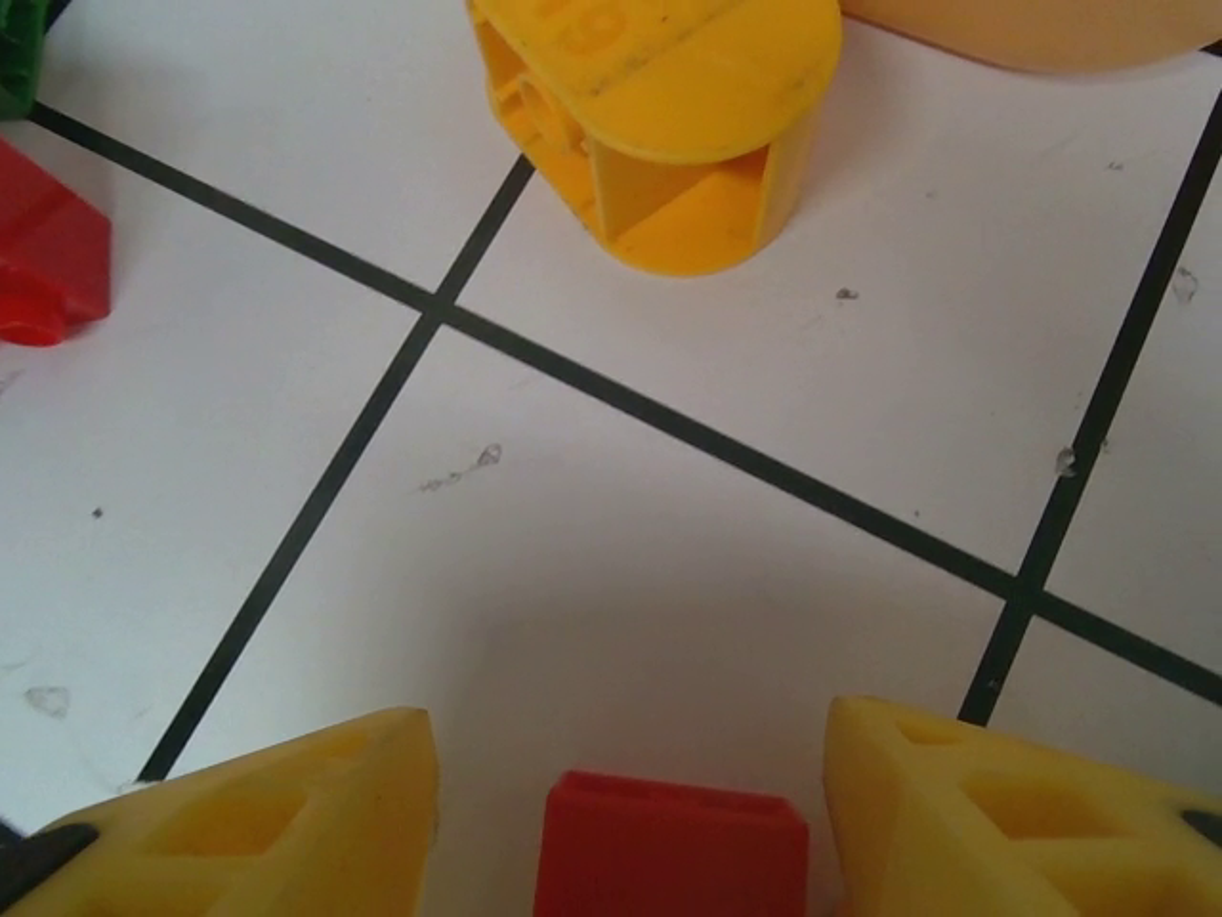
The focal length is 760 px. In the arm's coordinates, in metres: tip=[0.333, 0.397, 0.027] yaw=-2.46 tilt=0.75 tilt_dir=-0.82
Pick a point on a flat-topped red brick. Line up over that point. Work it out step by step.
Flat-topped red brick: at (669, 843)
Going straight down, the gripper lands at: (632, 738)
Error right in the image: about 0.005 m
Error up in the image: about -0.011 m
Image right, in the arm's axes = (cos(yaw), sin(yaw)) = (cos(-2.46), sin(-2.46)) = (-0.777, -0.630)
Image up, in the arm's axes = (-sin(yaw), cos(yaw)) = (0.630, -0.777)
Move = error right * image right + error up * image up = 0.005 * (-0.777, -0.630) + (-0.011) * (0.630, -0.777) = (-0.011, 0.005) m
Target = tip + move = (0.333, 0.397) + (-0.011, 0.005) = (0.322, 0.402) m
Distance to move = sqrt((-0.011)^2 + 0.005^2) = 0.012 m
Lined up to begin with (within 0.02 m)? 0.012 < 0.02, so yes
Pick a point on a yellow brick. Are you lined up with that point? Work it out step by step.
Yellow brick: at (659, 136)
Going straight down, the gripper lands at: (632, 738)
Error right in the image: about 0.007 m
Error up in the image: about 0.072 m
Image right, in the arm's axes = (cos(yaw), sin(yaw)) = (cos(-2.46), sin(-2.46)) = (-0.777, -0.630)
Image up, in the arm's axes = (-sin(yaw), cos(yaw)) = (0.630, -0.777)
Move = error right * image right + error up * image up = 0.007 * (-0.777, -0.630) + 0.072 * (0.630, -0.777) = (0.040, -0.060) m
Target = tip + move = (0.333, 0.397) + (0.040, -0.060) = (0.373, 0.337) m
Distance to move = sqrt(0.040^2 + (-0.060)^2) = 0.072 m
Lined up (within 0.02 m)? 0.072 >= 0.02, so no
